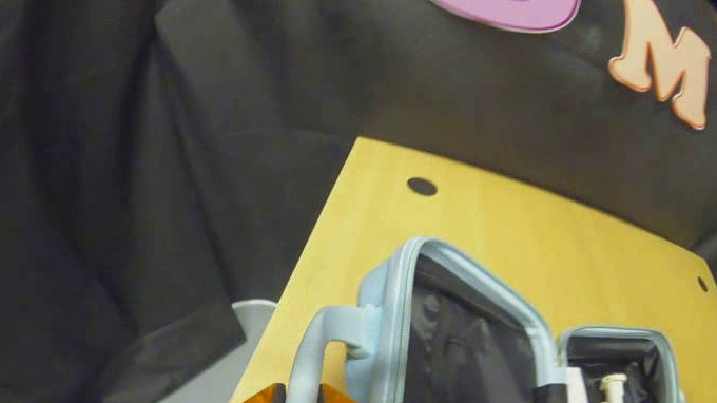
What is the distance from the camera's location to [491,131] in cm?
60.4

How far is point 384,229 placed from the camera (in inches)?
18.65

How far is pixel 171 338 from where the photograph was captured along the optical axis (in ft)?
2.465

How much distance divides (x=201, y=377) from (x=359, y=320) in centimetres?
94.5

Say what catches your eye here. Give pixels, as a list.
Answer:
- lid (464,371)
- suitcase handle (316,345)

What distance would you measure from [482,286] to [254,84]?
1.805ft

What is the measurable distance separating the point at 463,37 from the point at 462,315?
480 millimetres

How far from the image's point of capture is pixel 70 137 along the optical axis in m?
0.356

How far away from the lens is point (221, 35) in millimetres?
507

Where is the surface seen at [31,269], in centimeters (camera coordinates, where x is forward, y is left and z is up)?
(31.8, 48.7, -9.4)

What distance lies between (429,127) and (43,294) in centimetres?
76.9

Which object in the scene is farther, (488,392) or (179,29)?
(179,29)

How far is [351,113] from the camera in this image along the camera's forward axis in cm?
62.9

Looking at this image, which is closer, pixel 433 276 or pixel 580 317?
pixel 433 276

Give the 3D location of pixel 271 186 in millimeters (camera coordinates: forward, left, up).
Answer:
(763, 199, 43)

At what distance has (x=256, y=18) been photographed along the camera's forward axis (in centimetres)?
49.7

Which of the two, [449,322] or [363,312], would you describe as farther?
[449,322]

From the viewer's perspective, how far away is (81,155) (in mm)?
390
